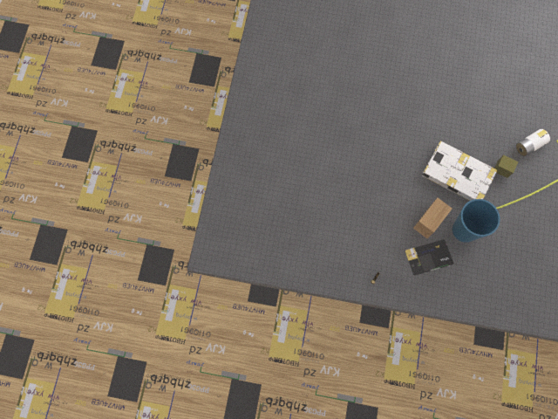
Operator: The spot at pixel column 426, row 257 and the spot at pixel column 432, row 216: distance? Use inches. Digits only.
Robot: 3.5
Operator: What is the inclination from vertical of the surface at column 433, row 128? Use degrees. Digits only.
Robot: 90
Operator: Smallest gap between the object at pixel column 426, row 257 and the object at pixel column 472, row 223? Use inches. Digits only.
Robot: 0.8
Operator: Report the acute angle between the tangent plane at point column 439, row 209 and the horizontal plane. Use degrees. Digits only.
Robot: 0
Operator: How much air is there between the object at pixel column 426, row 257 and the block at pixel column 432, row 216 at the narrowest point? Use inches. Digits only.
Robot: 0.4
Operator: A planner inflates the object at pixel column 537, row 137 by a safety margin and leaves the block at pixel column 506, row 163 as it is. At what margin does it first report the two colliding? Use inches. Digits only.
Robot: 1.3
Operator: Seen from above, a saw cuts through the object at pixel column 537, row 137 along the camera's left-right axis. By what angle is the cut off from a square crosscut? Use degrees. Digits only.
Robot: 58
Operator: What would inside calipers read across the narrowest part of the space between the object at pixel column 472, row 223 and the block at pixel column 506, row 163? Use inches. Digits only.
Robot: 4.6
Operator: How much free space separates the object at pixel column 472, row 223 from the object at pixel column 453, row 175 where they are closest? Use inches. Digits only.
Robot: 1.3
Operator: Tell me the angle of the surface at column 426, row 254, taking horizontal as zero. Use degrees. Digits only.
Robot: 0
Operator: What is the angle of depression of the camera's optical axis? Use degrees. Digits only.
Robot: 73
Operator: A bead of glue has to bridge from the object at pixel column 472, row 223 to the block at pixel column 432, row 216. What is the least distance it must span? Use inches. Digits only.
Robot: 0.7
